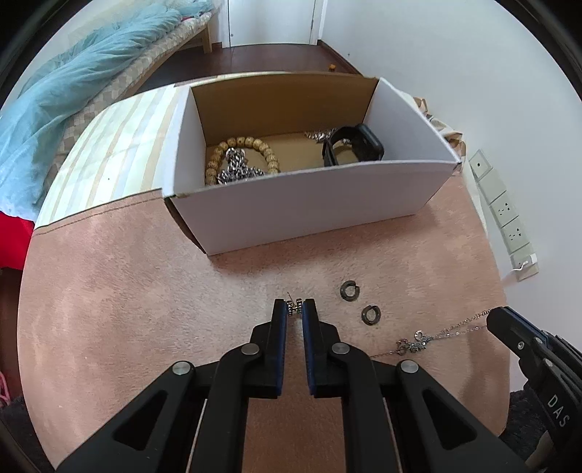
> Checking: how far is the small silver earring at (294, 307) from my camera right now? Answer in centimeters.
14.0 cm
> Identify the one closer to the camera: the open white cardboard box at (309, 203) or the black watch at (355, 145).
The open white cardboard box
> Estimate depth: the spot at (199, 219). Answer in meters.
0.105 m
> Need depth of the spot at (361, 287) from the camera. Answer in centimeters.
14.9 cm
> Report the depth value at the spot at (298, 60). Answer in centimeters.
130.0 cm
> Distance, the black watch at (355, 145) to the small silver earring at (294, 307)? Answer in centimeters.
15.6 cm
